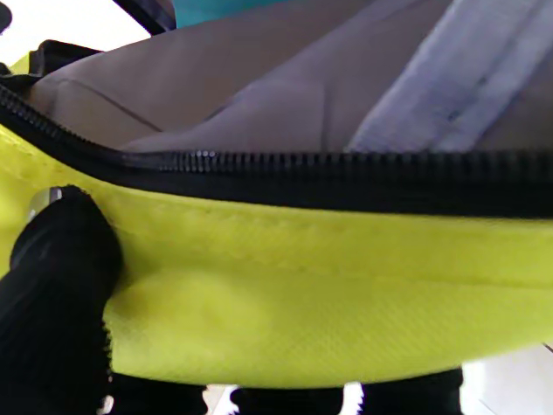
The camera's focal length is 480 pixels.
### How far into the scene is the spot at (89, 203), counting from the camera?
~0.102 metres.

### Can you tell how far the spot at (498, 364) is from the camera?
~0.536 metres.

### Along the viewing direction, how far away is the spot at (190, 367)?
~0.110 metres.

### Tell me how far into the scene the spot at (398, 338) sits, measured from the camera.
~0.102 metres.

